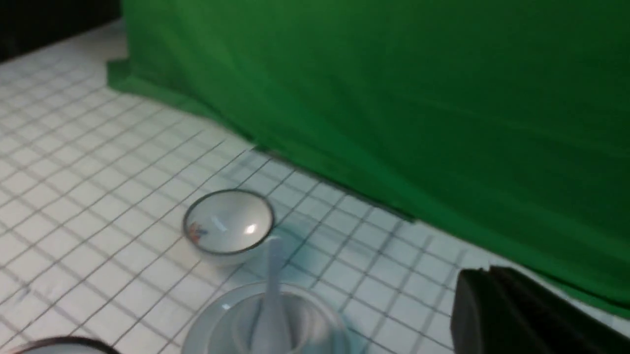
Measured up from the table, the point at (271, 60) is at 0.15m.
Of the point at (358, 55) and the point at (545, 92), the point at (358, 55) is lower.
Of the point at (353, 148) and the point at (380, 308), the point at (380, 308) is lower.
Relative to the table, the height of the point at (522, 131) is 0.18m.
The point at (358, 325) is 0.00m above the table.
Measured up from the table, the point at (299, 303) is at 0.02m.
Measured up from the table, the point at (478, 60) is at 0.24m.
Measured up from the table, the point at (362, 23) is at 0.24m.
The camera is 0.47m above the table.
